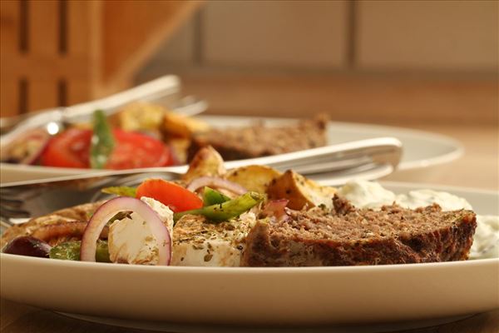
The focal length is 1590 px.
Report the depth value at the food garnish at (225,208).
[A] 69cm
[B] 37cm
A
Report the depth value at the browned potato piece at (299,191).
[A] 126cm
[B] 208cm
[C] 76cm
C
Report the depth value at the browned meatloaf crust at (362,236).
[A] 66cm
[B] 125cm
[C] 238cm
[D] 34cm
A
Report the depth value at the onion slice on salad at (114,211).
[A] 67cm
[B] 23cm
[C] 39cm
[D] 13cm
A
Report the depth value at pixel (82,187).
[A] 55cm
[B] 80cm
B
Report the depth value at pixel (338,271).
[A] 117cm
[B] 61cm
B
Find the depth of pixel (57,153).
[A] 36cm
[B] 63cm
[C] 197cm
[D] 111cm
D
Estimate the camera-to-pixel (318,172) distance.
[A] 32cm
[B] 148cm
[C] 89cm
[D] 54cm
C
